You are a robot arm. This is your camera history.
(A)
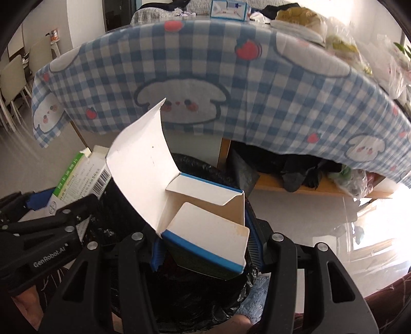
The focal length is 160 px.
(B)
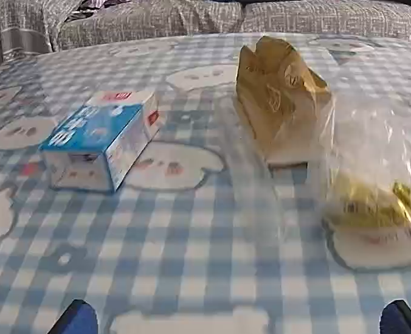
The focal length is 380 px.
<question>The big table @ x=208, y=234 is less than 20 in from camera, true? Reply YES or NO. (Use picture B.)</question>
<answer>YES</answer>
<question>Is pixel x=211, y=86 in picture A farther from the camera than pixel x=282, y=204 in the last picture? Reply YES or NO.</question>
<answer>NO</answer>
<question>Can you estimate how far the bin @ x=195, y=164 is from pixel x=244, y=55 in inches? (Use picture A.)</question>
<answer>6.9 in</answer>
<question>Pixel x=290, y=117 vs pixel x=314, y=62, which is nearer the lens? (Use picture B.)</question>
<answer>Pixel x=290, y=117</answer>
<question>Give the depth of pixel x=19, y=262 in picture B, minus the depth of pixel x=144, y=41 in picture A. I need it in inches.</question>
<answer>4.8 in</answer>
